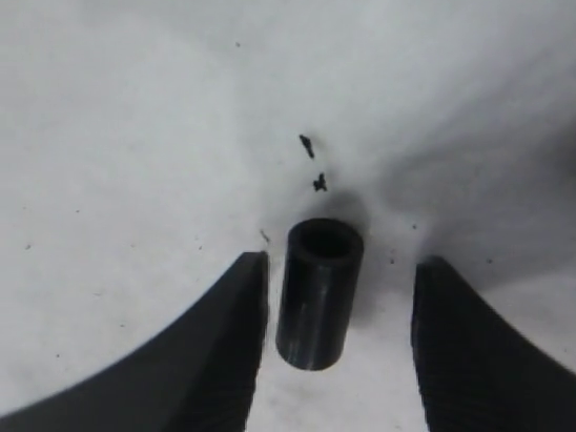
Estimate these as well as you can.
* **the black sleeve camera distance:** 0.116 metres.
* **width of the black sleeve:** 0.017 metres.
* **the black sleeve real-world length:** 0.038 metres.
